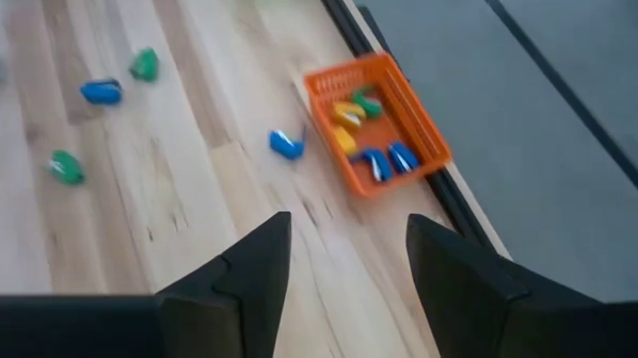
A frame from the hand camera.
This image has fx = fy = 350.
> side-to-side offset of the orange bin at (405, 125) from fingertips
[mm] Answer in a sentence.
Compared with the fingertips, the orange bin at (405, 125) sits off to the side by 95 mm to the right.
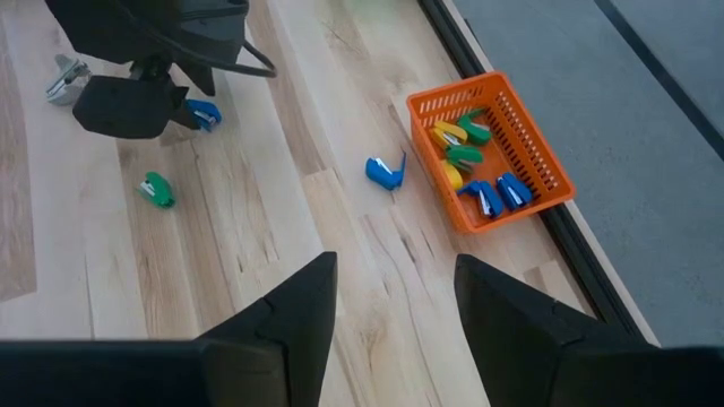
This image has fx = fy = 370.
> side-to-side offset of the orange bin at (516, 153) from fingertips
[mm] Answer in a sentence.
Compared with the fingertips, the orange bin at (516, 153) sits off to the side by 153 mm to the right.
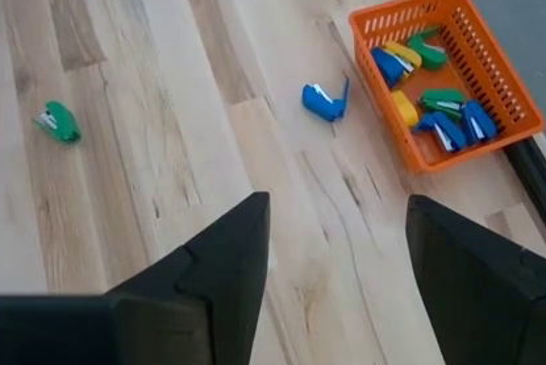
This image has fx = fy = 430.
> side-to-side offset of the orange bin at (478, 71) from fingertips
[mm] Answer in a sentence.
Compared with the fingertips, the orange bin at (478, 71) sits off to the side by 152 mm to the right.
